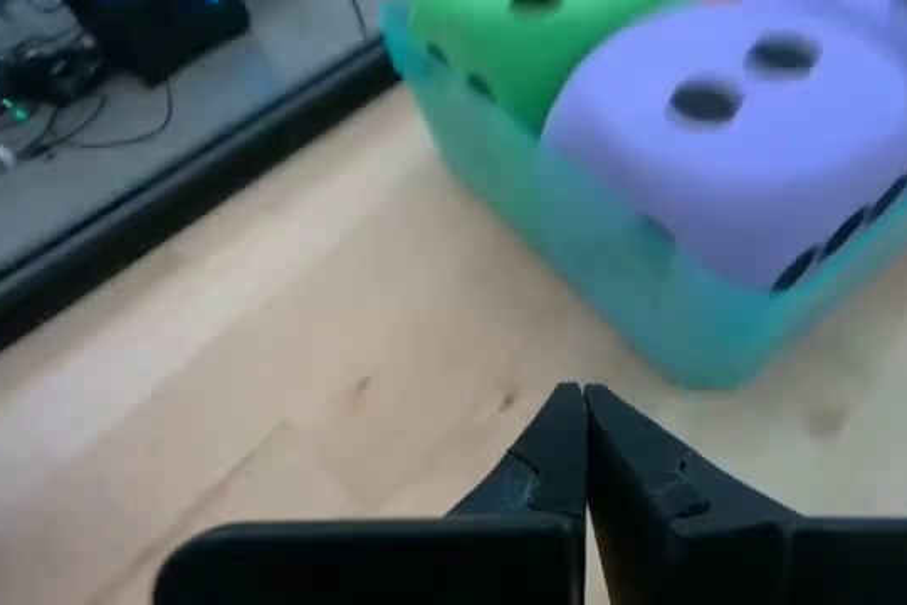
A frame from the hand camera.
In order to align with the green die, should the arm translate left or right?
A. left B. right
A. left
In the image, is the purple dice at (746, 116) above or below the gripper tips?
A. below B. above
B. above
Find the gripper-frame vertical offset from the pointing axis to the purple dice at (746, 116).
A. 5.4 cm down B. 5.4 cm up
B. 5.4 cm up
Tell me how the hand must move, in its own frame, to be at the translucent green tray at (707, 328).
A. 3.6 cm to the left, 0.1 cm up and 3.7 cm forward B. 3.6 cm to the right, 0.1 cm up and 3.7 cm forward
B. 3.6 cm to the right, 0.1 cm up and 3.7 cm forward
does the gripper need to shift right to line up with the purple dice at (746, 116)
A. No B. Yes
B. Yes
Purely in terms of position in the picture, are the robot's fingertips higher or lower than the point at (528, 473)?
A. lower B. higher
B. higher
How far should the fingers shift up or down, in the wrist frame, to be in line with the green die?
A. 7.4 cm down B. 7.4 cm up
B. 7.4 cm up
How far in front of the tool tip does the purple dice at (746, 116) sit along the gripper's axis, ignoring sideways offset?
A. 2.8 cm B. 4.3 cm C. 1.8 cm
B. 4.3 cm
